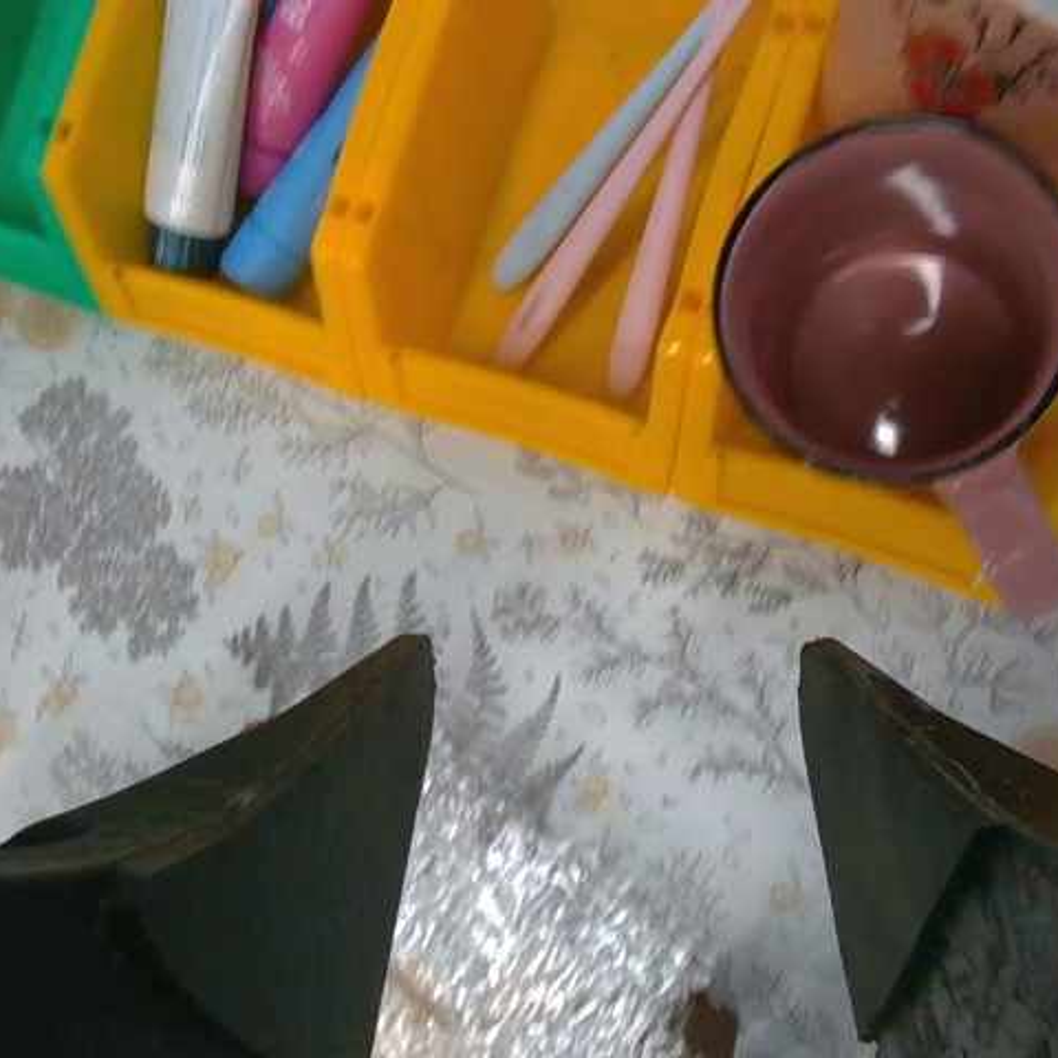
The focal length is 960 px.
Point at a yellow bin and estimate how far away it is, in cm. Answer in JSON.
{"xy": [743, 479], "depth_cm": 31.6}
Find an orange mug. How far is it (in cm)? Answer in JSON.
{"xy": [1010, 65], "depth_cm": 20.3}
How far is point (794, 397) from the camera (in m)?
0.254
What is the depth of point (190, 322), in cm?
36.7
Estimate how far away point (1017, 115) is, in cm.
21.8
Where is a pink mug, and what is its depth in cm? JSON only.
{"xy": [900, 276], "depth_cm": 25.5}
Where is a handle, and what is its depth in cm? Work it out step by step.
Pixel: (990, 494)
Endpoints: (975, 469), (1048, 614)
Apparent size = √((1048 − 975)² + (614 − 469)²) = 162 px
Real size ≈ 4.2 cm
Depth = focal length × real size / apparent size = 960 × 4.2 / 162 = 24.9 cm
